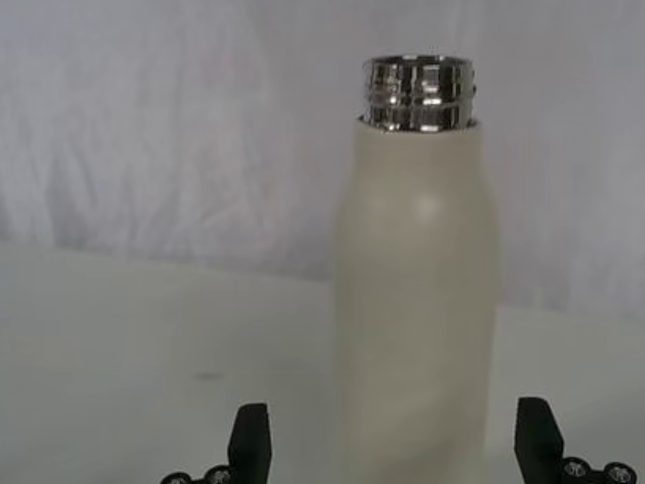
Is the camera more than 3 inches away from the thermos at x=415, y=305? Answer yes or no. Yes
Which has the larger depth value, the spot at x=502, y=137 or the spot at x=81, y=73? The spot at x=81, y=73
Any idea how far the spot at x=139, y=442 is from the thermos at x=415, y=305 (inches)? 9.4 inches
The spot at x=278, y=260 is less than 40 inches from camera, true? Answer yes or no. Yes
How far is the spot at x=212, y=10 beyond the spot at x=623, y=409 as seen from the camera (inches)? 7.5 inches
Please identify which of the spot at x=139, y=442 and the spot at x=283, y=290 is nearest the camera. The spot at x=139, y=442
